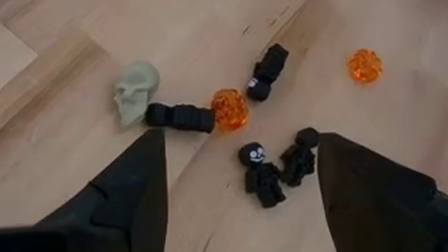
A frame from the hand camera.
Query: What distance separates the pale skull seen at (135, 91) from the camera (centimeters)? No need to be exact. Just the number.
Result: 22
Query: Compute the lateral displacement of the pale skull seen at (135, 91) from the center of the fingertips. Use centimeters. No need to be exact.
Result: 5 left
